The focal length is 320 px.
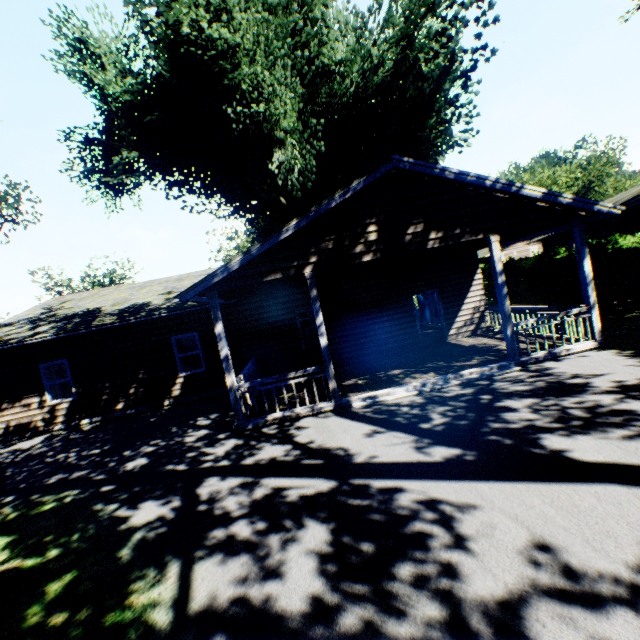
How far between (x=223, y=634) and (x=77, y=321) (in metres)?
12.7

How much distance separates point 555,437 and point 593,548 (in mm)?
2262

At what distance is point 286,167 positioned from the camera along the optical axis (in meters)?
17.8

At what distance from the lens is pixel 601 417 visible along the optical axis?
5285 millimetres

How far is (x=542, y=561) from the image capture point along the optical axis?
300 cm

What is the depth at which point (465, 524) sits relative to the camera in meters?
3.63

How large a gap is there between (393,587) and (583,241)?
9.83 meters

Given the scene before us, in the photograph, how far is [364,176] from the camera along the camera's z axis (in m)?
7.54

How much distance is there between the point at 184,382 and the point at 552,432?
11954 millimetres

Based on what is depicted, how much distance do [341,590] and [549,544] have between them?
2.10 m

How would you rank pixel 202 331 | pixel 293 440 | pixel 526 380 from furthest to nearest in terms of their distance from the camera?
pixel 202 331, pixel 526 380, pixel 293 440

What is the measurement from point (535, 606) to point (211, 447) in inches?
257

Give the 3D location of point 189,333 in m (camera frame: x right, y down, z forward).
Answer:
(-5.20, 0.54, 12.74)

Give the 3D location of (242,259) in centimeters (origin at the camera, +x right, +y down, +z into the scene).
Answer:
(-180, -141, 744)

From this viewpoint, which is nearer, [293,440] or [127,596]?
[127,596]

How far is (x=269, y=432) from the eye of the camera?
25.2 ft

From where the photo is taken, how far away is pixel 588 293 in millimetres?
8805

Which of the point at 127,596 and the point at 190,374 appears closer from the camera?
the point at 127,596

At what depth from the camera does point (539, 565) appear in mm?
2963

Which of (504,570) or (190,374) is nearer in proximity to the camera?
(504,570)

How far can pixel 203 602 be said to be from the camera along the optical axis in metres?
3.32

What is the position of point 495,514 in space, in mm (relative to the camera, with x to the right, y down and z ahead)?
(2020, 2239, 3684)

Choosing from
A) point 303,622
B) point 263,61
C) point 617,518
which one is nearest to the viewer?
point 303,622
